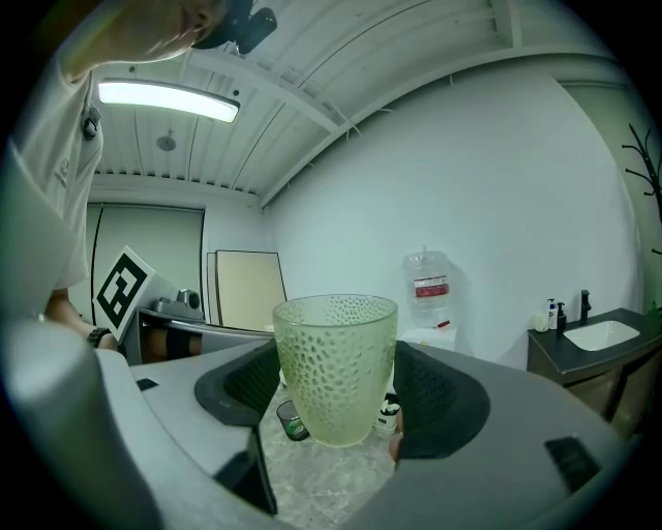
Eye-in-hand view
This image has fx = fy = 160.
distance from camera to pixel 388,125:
112 centimeters
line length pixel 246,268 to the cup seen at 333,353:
215 centimeters
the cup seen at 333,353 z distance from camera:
6 centimeters
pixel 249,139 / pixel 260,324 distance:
222 centimeters
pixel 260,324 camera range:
174 centimeters
